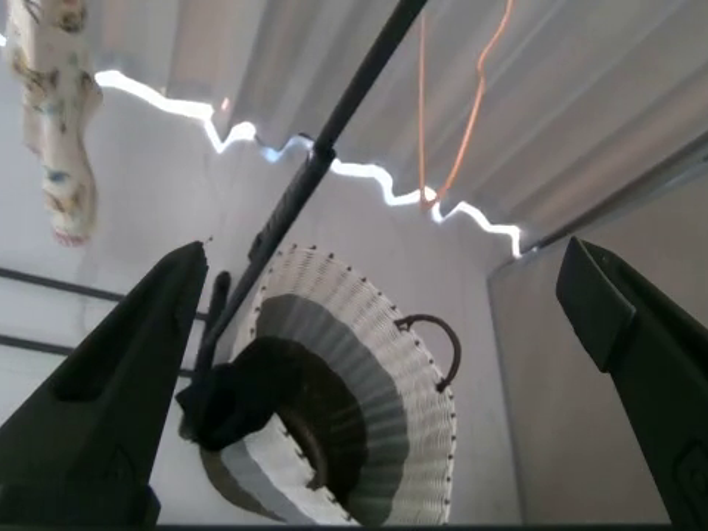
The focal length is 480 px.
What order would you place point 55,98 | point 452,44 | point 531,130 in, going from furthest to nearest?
point 531,130 → point 452,44 → point 55,98

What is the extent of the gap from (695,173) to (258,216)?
45.59 inches

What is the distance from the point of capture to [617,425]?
3.853ft

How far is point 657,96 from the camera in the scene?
1.232m

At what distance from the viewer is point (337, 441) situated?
1.044 m

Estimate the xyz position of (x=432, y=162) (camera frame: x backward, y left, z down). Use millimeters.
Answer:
(-1548, -255, -330)

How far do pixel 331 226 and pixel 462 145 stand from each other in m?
0.461

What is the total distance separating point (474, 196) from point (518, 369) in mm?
609

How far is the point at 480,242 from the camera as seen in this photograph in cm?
172.9

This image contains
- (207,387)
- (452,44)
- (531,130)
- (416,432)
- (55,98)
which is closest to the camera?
(55,98)

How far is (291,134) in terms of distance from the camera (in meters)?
1.469

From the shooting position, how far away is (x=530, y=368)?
1.427 meters

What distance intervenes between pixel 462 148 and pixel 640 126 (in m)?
0.482

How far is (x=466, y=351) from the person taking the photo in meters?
1.486

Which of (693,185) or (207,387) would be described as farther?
(693,185)

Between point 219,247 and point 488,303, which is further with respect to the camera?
point 488,303

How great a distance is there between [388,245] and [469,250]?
33.5 centimetres

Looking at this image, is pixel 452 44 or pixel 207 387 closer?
pixel 207 387

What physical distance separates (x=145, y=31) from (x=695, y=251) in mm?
1495

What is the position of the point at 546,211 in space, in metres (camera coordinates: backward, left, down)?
(-1.674, -0.672, -0.188)

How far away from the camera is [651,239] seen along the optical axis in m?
1.256

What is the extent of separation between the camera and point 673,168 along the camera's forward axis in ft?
4.368

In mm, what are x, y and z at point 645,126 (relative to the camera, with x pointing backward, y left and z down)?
(-1309, -800, -383)
